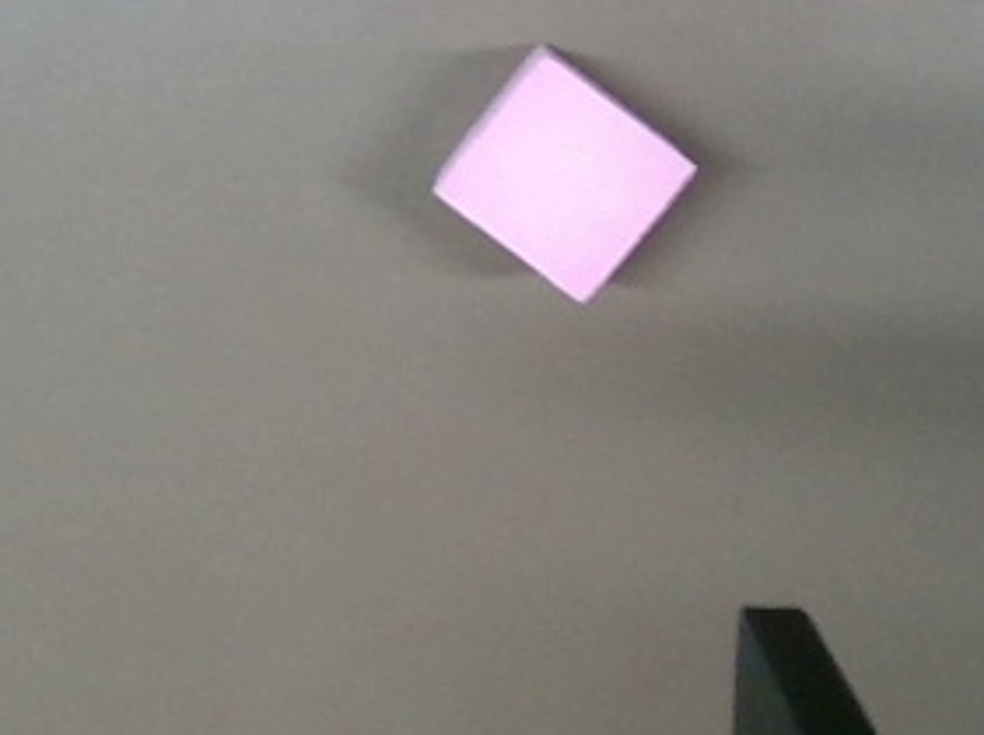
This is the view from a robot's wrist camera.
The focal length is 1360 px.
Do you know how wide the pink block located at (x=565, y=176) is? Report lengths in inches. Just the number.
2.6

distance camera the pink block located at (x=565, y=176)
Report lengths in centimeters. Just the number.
45.1

